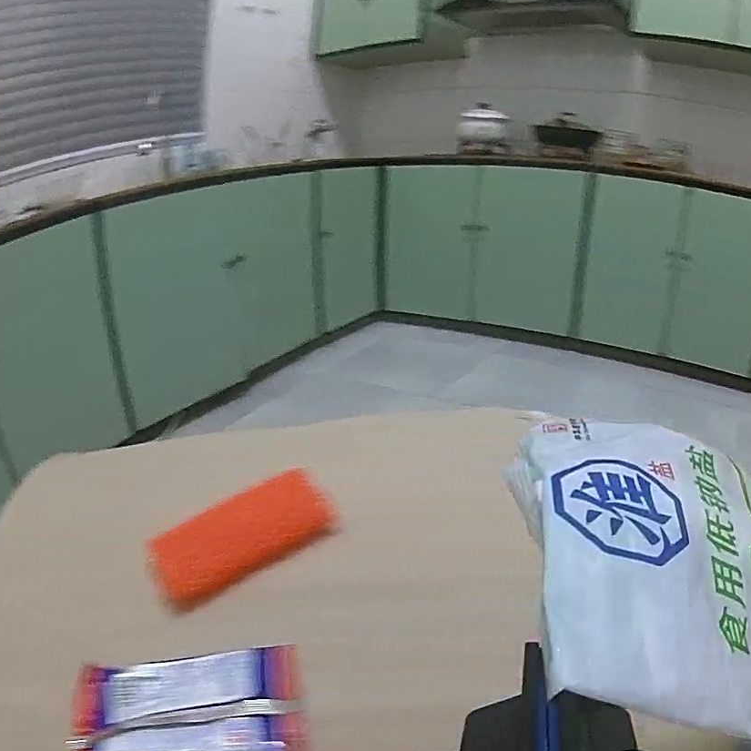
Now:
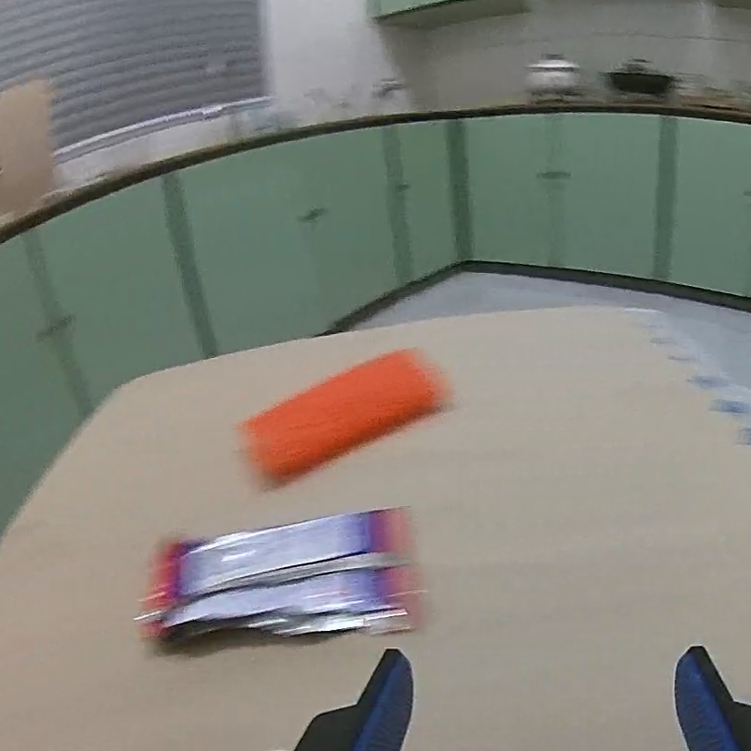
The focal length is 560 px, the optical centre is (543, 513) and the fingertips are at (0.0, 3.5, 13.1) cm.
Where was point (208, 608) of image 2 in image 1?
[129, 744]
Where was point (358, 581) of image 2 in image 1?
[257, 726]
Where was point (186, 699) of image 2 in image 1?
out of view
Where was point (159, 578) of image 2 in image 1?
[84, 704]
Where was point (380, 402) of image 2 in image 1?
[276, 527]
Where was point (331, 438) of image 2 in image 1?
[232, 564]
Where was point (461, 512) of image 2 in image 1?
[348, 653]
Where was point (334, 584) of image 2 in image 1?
[237, 729]
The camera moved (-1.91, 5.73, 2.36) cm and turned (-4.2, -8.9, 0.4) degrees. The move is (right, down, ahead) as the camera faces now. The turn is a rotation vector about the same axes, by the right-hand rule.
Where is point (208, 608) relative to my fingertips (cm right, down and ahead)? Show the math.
Same point in image 1: (129, 744)
Lens distortion: too large to triangulate
Depth by eye ≈ 21.6 cm
Right of the camera ≈ -15.0 cm
Down from the camera ≈ 4.3 cm
Offset = (right, down, depth) − fingertips = (-15.0, 4.3, 21.6) − (0.0, 3.5, 13.1) = (-15.0, 0.8, 8.5) cm
Would closing now pinch that exact spot? no
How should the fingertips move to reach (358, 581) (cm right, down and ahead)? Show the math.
Same point in image 1: (257, 726)
Lens distortion: too large to triangulate
Depth by eye ≈ 23.7 cm
Right of the camera ≈ -8.2 cm
Down from the camera ≈ 3.0 cm
Offset = (right, down, depth) − fingertips = (-8.2, 3.0, 23.7) − (0.0, 3.5, 13.1) = (-8.2, -0.5, 10.6) cm
Would closing now pinch that exact spot? no
